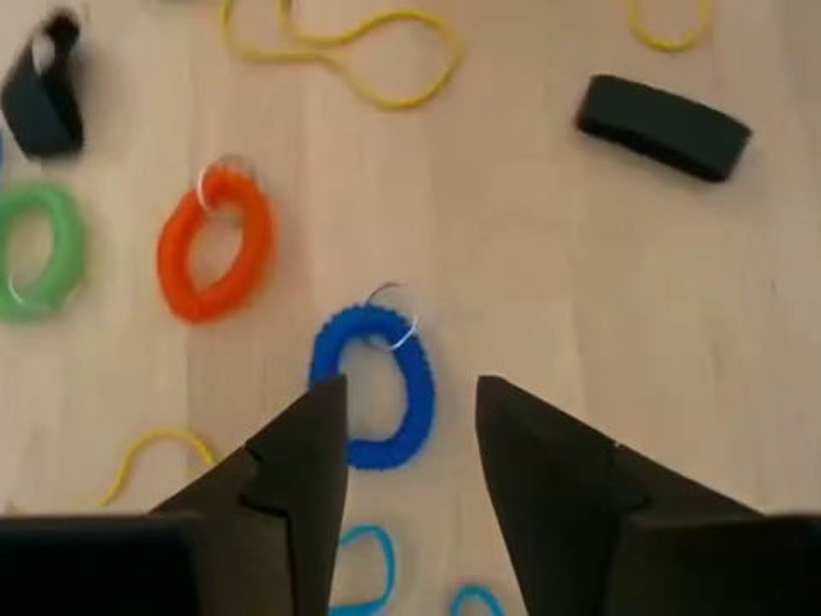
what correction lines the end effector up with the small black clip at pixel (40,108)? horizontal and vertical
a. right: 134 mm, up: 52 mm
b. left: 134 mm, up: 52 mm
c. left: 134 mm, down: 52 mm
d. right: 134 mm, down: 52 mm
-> b. left: 134 mm, up: 52 mm
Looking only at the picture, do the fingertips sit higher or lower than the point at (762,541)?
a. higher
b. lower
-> a. higher
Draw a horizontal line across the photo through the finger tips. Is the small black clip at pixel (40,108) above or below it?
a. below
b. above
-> b. above
